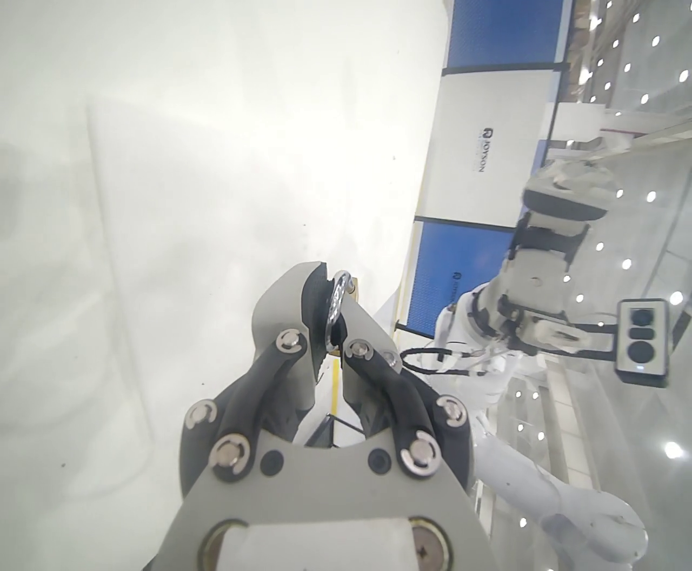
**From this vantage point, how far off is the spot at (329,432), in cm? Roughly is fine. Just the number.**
236

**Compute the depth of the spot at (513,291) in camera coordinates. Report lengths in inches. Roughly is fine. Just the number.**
9

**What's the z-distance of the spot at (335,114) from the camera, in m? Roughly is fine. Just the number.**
0.25

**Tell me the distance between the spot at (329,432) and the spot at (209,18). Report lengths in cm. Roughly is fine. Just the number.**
269

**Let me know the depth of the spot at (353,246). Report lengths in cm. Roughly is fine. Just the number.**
37

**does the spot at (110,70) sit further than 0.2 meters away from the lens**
No.

